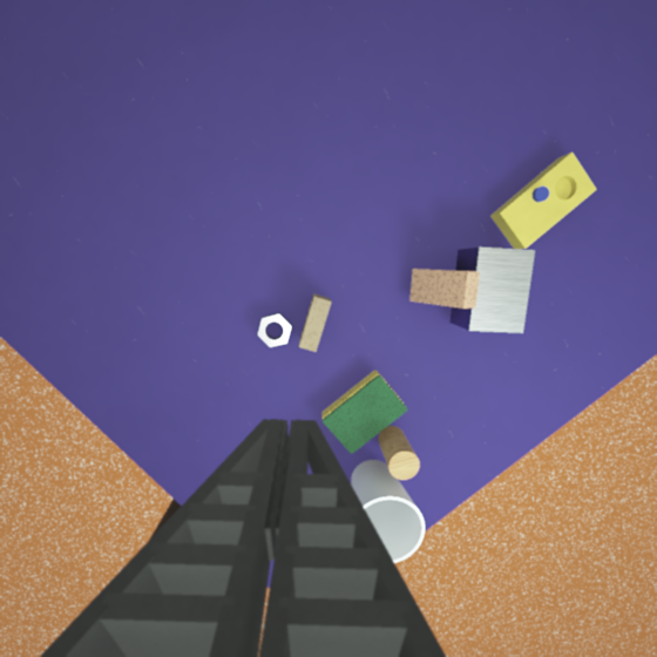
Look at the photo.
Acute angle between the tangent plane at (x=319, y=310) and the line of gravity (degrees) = 90
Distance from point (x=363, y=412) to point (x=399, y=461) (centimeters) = 7.6
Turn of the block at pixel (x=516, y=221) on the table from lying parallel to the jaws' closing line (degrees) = 42
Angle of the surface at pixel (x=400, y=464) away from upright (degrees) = 90
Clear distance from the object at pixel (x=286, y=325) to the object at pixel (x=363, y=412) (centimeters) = 11.0
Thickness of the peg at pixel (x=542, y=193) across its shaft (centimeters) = 1.8
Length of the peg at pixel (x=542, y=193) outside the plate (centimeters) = 0.7
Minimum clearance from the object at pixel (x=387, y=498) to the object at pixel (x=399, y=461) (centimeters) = 0.9
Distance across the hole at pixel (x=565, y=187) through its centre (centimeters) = 2.8
